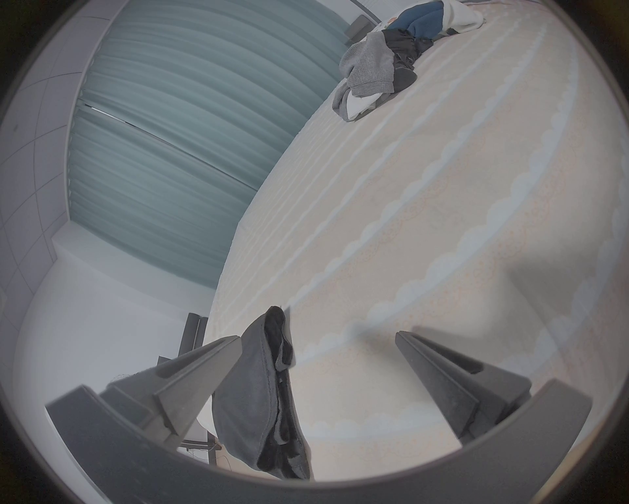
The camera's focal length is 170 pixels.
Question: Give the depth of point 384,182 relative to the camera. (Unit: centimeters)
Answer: 17.5 cm.

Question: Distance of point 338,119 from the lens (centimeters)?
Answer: 42.4 cm.

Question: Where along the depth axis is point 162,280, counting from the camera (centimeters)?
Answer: 173.8 cm.

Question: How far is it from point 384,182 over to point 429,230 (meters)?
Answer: 0.086 m.

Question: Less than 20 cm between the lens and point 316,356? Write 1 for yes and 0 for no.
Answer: 1

